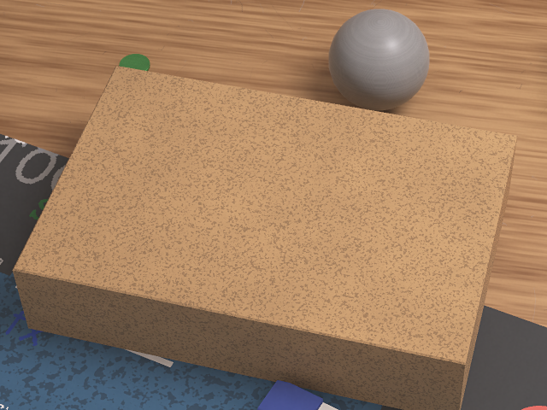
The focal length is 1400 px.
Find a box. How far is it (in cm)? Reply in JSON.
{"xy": [273, 238], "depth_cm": 67.5}
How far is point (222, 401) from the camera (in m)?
0.673
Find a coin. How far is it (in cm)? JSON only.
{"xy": [135, 61], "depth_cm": 82.9}
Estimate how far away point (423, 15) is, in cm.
85.1
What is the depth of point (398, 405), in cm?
66.4
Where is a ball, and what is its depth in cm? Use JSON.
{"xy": [379, 59], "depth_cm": 75.7}
